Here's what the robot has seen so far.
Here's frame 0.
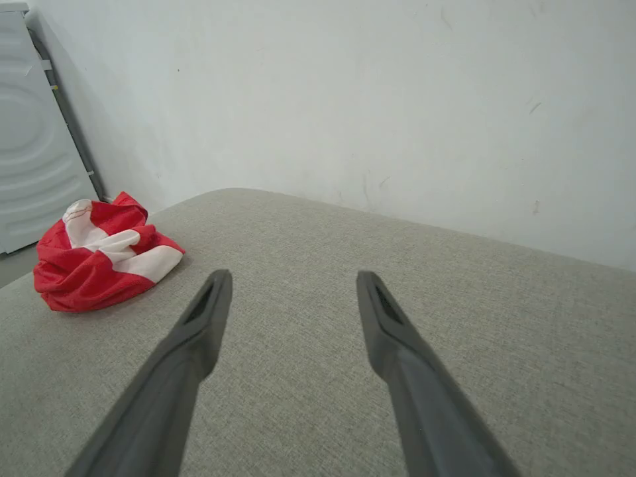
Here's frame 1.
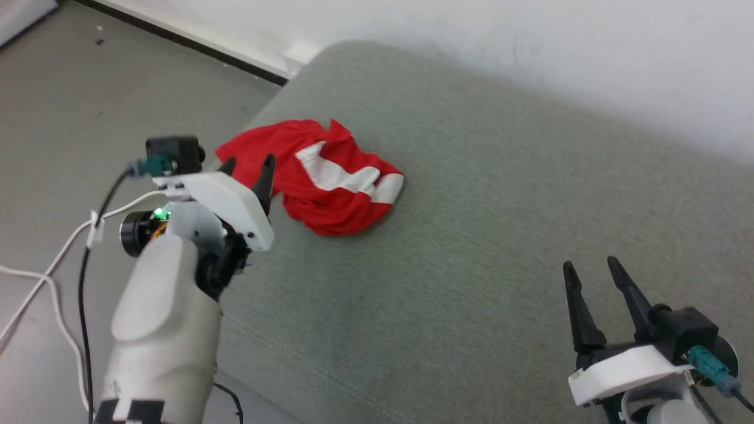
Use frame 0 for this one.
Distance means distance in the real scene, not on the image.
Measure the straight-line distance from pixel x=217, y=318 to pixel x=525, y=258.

0.341 m

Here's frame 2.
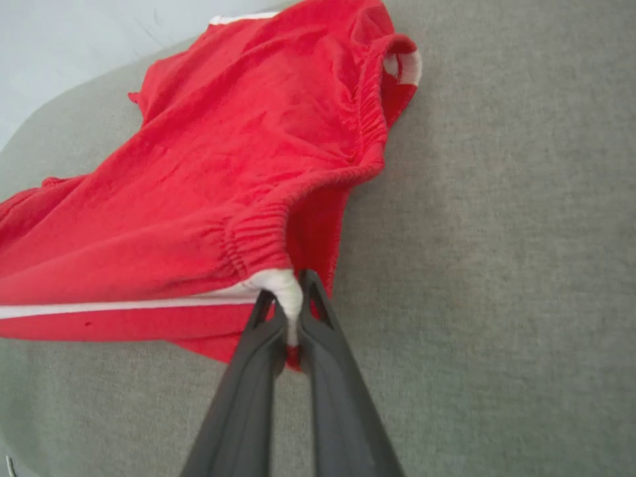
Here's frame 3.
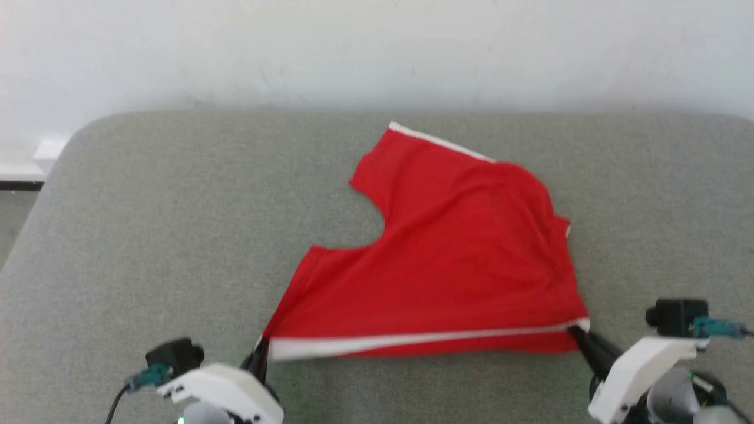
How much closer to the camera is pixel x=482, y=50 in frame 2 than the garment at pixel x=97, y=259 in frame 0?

0.088 m

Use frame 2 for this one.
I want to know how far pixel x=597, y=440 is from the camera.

0.117 m

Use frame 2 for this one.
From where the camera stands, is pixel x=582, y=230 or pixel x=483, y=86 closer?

Pixel x=582, y=230

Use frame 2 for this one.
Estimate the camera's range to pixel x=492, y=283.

0.144 m

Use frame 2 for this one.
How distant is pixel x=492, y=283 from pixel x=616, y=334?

0.044 m

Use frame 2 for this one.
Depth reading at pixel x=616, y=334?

0.125 m

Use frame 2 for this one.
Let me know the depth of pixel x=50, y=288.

0.179 m

